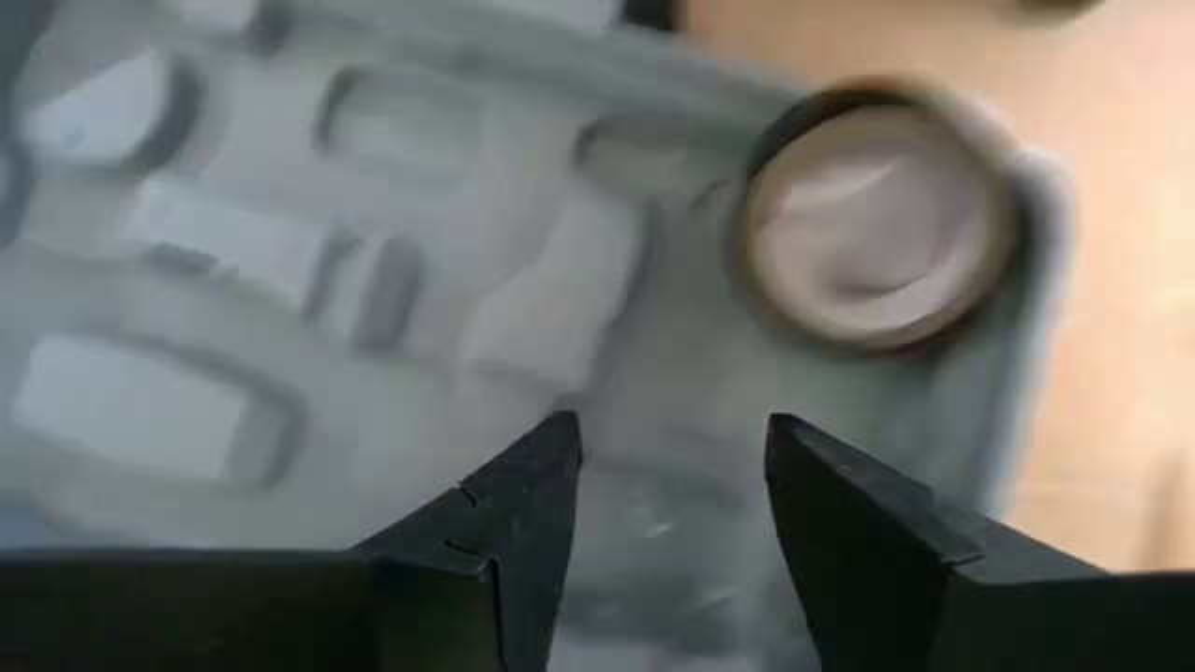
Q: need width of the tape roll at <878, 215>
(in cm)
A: about 4.2 cm
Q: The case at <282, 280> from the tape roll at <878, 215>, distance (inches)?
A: about 4.6 in
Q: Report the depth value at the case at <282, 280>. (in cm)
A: about 12.3 cm
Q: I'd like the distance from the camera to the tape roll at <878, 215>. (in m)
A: about 0.107 m
